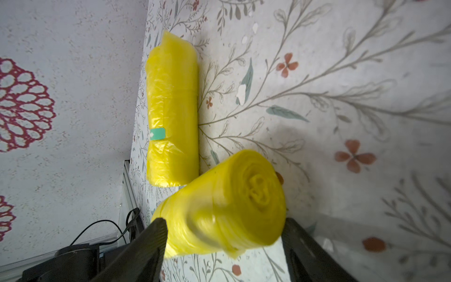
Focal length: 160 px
Distance between the yellow trash-bag roll located at <171, 66> and the teal sticker located at <157, 132> please
approx 61 mm
Let's figure out how wide the yellow trash-bag roll located at <171, 66> is.
Something like 48 mm.
Range to the teal sticker located at <157, 132>?
The camera is 149 mm from the teal sticker located at <157, 132>.
